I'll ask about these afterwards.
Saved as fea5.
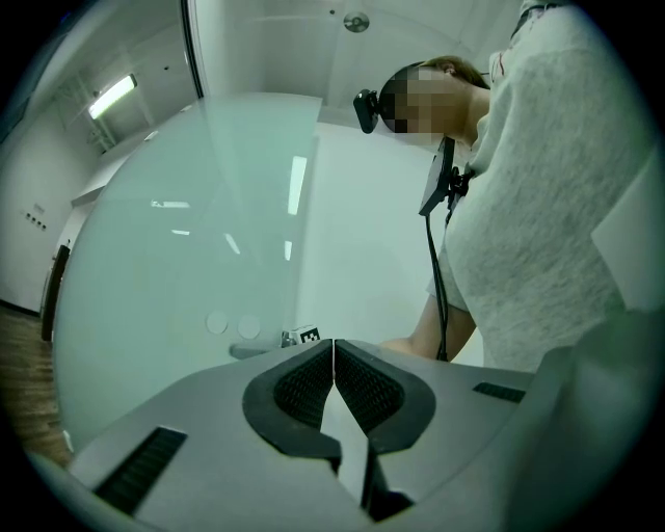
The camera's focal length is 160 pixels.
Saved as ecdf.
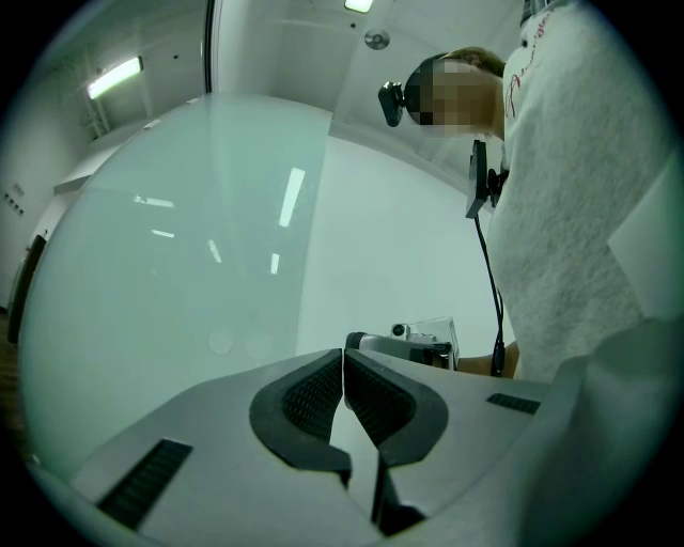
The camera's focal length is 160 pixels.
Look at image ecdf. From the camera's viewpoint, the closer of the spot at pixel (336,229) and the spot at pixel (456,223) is the spot at pixel (336,229).
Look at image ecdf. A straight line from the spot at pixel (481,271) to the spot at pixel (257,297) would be 136.1cm long.
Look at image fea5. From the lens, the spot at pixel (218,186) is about 58.5cm away.
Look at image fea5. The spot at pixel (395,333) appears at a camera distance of 55.9cm.
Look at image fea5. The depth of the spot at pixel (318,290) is 56.4cm.
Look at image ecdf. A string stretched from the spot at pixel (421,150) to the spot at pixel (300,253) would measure 158.9cm.
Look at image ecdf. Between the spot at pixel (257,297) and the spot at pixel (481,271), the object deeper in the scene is the spot at pixel (481,271).
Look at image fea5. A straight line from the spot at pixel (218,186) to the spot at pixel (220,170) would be 10.9cm long.
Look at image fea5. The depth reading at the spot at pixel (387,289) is 60.8cm.
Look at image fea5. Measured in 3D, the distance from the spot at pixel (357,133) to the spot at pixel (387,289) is 119.0cm.
